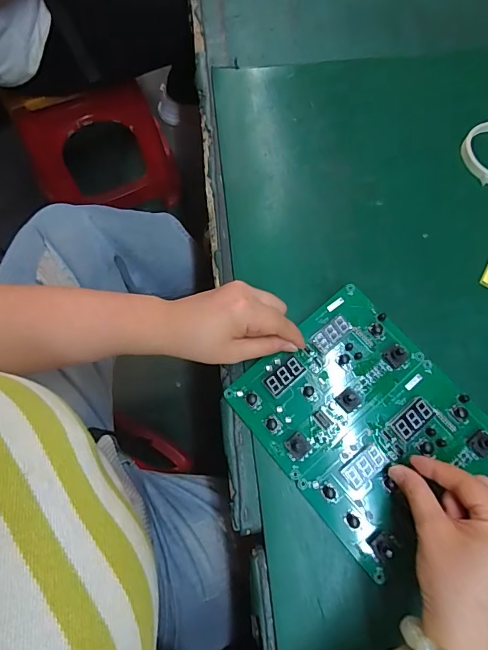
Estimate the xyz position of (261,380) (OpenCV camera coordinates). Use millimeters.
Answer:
(17, 51, 391)

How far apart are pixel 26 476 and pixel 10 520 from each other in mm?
24

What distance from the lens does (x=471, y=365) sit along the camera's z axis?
420mm

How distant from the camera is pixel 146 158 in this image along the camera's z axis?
1086 millimetres

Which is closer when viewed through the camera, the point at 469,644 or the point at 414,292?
the point at 469,644

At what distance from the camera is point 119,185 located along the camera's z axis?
114.5 centimetres

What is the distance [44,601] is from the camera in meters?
0.20

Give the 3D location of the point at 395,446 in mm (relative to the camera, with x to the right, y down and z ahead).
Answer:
(135, 107, 370)

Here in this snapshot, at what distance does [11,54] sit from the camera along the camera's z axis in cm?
69.2

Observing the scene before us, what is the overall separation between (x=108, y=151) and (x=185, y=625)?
1031 millimetres

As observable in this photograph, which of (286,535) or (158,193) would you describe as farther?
(158,193)

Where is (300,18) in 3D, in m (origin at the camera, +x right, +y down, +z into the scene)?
(0.085, -0.457, 0.581)

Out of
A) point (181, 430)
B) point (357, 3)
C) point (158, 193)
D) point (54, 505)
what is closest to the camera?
point (54, 505)

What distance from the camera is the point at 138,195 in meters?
1.18

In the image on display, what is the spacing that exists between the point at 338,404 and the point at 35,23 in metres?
0.78

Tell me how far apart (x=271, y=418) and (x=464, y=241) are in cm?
29.9

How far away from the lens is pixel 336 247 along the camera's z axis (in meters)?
0.45

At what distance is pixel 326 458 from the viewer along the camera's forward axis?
0.37 m

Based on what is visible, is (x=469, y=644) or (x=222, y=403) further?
(x=222, y=403)

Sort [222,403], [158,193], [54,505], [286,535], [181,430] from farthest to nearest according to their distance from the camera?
[158,193], [181,430], [222,403], [286,535], [54,505]

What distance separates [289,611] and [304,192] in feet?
1.34

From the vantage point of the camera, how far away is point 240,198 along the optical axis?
1.532 ft

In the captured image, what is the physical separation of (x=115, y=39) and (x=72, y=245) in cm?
44.8
